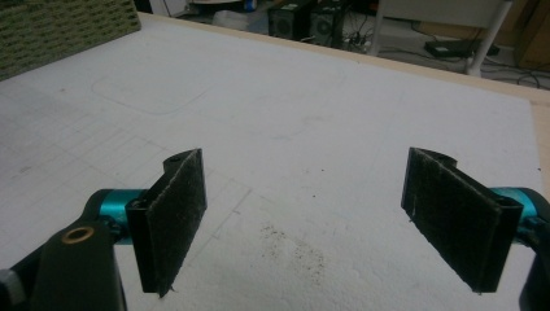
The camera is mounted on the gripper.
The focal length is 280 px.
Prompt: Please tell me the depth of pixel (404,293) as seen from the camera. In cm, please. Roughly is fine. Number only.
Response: 16

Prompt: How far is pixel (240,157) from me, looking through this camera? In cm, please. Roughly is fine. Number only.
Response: 25

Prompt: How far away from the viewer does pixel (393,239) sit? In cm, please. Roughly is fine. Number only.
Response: 19

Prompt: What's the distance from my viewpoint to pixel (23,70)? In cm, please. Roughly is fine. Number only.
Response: 38

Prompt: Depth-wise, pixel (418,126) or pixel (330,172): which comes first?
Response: pixel (330,172)

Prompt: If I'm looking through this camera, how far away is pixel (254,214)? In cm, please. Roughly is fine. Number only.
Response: 20

